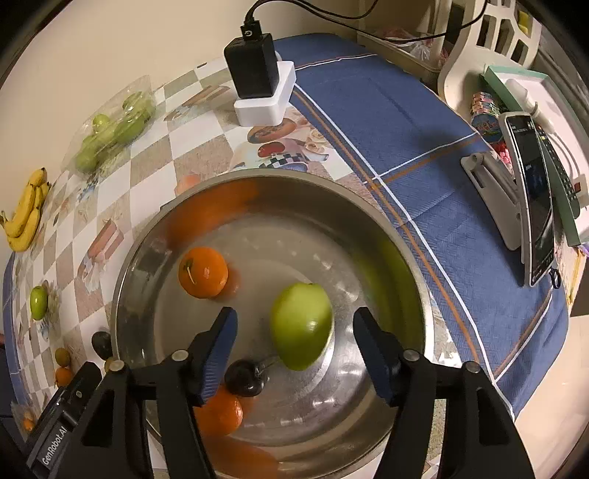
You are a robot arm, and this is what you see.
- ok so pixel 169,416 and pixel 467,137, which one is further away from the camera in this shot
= pixel 467,137
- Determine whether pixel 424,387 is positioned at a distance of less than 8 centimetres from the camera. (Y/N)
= Y.
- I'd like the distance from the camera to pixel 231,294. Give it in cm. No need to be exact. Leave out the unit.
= 17
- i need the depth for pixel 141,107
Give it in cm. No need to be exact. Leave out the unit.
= 21
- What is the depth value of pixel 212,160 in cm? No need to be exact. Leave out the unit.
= 21
